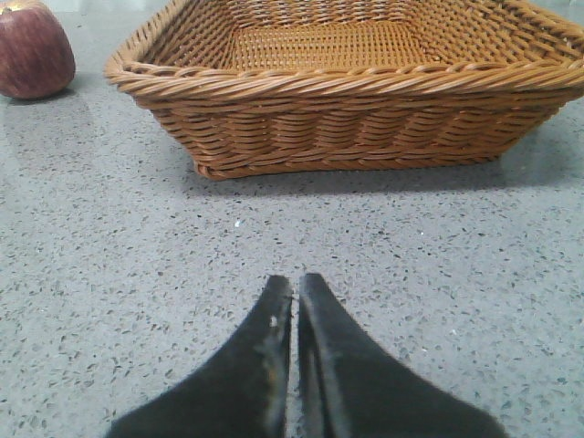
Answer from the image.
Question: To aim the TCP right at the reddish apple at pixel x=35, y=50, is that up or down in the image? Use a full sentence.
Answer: In image space, the end effector points at the reddish apple at pixel x=35, y=50 after moving up.

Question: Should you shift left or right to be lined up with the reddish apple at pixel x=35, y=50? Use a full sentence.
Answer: Relative to the end effector, the reddish apple at pixel x=35, y=50 falls on the left.

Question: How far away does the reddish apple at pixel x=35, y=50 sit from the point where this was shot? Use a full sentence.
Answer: The distance between the camera and the reddish apple at pixel x=35, y=50 comes out to 32.5 centimeters.

